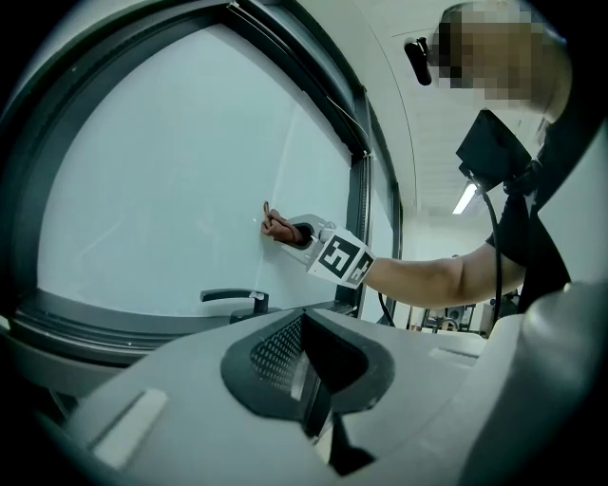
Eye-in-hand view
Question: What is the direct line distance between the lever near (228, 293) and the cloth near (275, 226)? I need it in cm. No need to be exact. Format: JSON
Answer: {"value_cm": 15}

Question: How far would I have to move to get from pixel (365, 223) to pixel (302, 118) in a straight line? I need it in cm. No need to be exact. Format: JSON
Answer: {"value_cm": 48}

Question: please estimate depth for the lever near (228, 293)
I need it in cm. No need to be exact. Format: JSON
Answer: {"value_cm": 21}

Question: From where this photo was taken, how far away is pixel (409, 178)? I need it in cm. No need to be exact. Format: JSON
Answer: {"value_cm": 193}

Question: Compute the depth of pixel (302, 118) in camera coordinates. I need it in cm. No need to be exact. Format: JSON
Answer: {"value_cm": 40}

